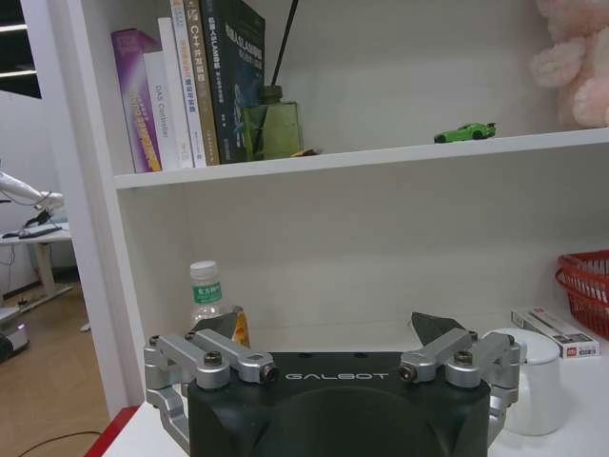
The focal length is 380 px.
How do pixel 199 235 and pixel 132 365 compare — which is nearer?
pixel 199 235

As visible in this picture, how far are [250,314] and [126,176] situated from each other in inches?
15.81

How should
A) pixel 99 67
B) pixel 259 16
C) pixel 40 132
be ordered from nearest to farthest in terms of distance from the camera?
pixel 99 67
pixel 259 16
pixel 40 132

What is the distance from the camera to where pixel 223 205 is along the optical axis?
0.76 meters

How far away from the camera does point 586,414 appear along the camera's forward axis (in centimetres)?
46.3

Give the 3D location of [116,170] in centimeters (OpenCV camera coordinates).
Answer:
(-26.6, -8.9, 52.4)

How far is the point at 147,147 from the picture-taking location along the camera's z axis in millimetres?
563

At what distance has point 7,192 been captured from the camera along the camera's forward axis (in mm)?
2536

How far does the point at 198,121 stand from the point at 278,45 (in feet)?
0.86

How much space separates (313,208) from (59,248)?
174.82 inches

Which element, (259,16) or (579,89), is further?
(259,16)

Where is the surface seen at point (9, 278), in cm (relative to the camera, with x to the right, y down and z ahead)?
(-309.3, 45.8, 387.3)

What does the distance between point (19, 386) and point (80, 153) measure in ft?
7.01

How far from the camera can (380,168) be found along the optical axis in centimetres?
72.1

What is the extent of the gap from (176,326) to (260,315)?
18.4cm

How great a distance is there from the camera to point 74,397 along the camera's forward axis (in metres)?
1.99

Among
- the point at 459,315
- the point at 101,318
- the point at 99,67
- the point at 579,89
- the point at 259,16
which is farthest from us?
the point at 101,318

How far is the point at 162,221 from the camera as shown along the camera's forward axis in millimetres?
651

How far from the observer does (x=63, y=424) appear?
178.7cm

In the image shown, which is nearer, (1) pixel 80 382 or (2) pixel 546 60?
(2) pixel 546 60

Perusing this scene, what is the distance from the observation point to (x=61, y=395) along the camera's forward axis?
2027 mm

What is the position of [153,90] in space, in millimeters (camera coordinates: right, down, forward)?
(-223, -210, 544)

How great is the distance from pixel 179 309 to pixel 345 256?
0.34 meters
